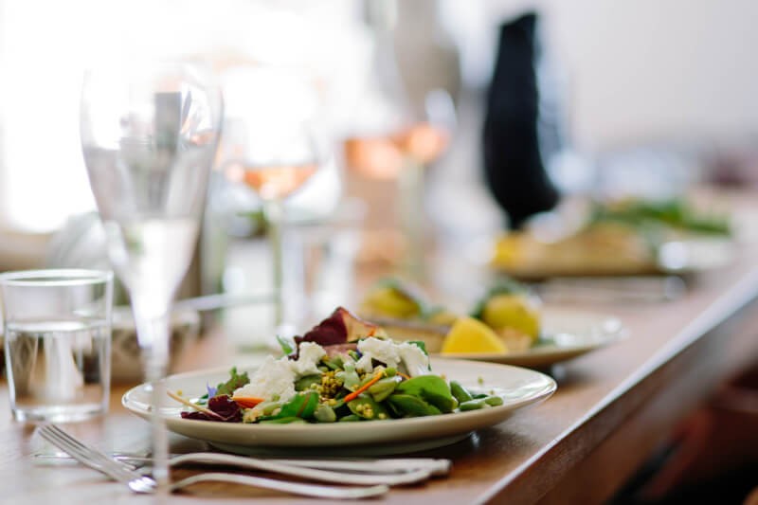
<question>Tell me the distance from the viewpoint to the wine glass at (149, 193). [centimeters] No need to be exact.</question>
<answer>70cm.</answer>
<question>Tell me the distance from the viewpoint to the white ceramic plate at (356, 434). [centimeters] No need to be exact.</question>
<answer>74cm.</answer>
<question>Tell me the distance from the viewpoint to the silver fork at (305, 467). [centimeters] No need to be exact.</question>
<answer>74cm.</answer>
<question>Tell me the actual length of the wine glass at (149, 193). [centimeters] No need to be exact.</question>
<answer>22cm.</answer>
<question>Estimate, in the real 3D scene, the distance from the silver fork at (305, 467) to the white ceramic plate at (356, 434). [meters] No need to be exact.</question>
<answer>0.03m.</answer>
